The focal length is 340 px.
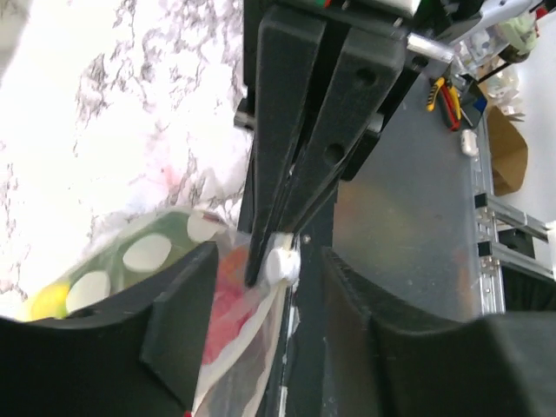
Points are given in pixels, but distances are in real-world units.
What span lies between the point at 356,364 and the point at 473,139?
2.743 ft

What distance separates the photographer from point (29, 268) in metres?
0.313

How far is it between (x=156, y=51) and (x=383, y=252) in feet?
1.460

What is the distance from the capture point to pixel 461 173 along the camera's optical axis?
74.6cm

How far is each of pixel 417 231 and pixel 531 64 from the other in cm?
261.1

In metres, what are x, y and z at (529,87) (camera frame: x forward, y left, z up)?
(2.369, -1.755, 0.883)

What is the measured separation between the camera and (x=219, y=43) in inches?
19.30

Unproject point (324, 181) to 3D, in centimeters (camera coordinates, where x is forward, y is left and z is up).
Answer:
(14.4, -1.9, 1.3)

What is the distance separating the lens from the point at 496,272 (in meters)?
0.714

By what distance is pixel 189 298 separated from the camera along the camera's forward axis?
0.106 m

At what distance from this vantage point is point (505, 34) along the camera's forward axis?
0.802 meters

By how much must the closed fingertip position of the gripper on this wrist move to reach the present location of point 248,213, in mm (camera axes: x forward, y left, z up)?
(296, 35, 18)

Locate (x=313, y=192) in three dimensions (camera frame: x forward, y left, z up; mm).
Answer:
(147, -14, 9)

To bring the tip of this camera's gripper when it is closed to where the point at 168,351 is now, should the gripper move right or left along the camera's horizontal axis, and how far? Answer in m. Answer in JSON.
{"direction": "left", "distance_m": 0.023}

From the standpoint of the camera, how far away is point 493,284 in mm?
701

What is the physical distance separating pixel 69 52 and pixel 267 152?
365mm

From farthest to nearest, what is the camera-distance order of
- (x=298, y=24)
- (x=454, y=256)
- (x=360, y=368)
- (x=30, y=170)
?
(x=454, y=256) → (x=30, y=170) → (x=298, y=24) → (x=360, y=368)

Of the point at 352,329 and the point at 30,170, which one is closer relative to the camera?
the point at 352,329

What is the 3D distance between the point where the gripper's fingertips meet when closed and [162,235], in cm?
6.8

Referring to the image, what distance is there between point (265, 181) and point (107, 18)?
1.319ft

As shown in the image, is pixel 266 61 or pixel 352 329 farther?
pixel 266 61

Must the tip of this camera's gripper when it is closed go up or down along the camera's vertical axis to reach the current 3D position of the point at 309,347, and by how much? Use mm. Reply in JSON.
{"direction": "down", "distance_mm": 158}

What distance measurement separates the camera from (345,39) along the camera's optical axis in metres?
0.116

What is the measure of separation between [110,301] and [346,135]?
0.098 meters

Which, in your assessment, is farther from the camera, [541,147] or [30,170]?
[541,147]

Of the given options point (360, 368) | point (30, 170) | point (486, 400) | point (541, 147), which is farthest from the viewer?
point (541, 147)

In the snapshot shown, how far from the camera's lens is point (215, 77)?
47.2cm
